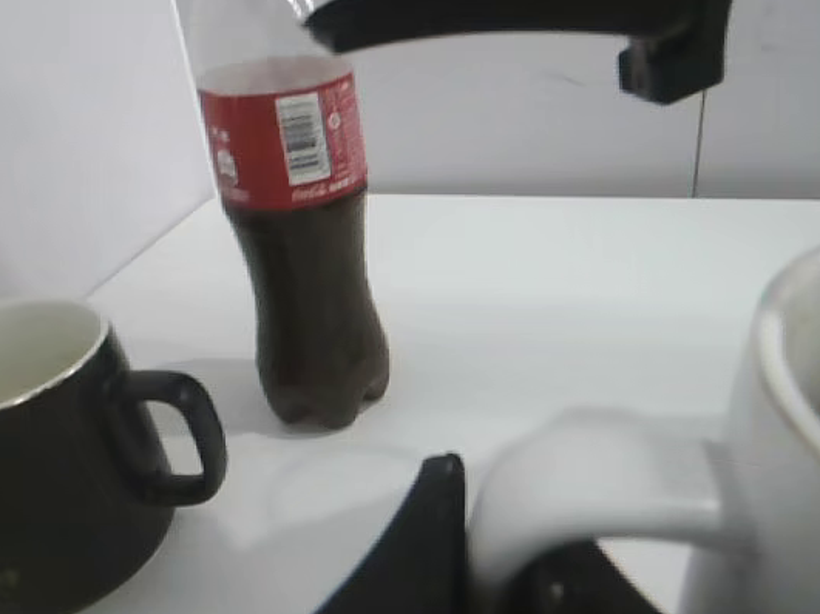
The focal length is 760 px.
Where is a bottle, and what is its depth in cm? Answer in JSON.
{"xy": [277, 96], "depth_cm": 27.6}
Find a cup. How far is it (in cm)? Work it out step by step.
Position in the image: (74, 488)
Edges: (98, 313), (98, 597)
Apparent size = 597 − 313 = 284 px
Actual size ≈ 10.1 cm
Distance from the camera = focal length × actual size / apparent size = 760 × 10.1 / 284 = 27.0 cm
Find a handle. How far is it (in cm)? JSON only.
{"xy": [172, 489], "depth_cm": 28.3}
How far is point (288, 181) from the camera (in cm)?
29.0
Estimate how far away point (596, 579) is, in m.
0.082
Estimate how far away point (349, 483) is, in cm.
32.0
